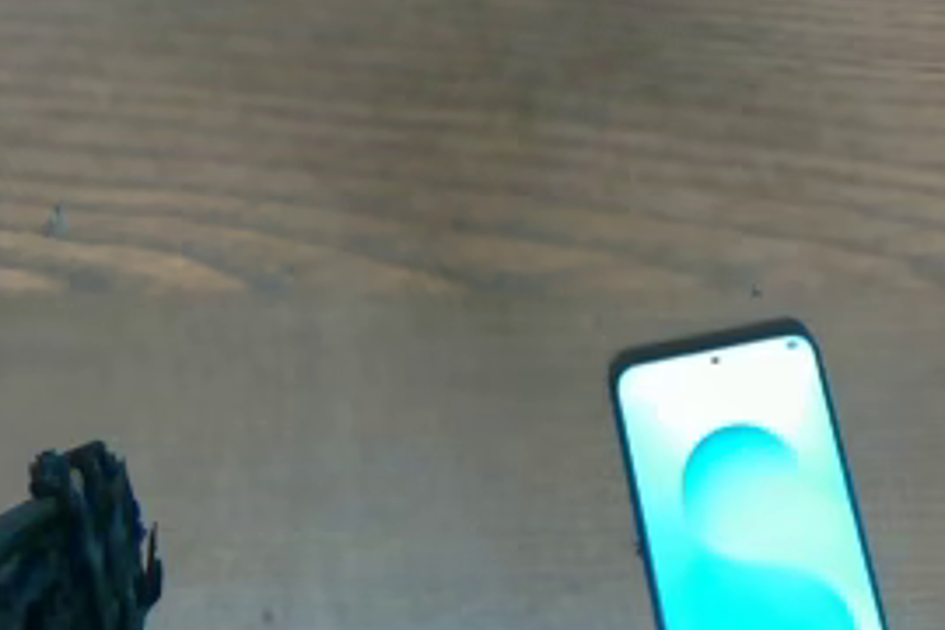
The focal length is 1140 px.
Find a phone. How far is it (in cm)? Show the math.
Pixel: (743, 491)
Edge pixels: (653, 589), (866, 548)
Size in pixels = sqrt((866 - 653)**2 + (589 - 548)**2) = 217 px
Real size ~ 7.4 cm
Distance = focal length * real size / size in pixels = 1140 * 7.4 / 217 = 38.9 cm
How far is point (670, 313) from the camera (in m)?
0.41
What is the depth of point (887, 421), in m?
0.41
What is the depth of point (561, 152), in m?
0.43
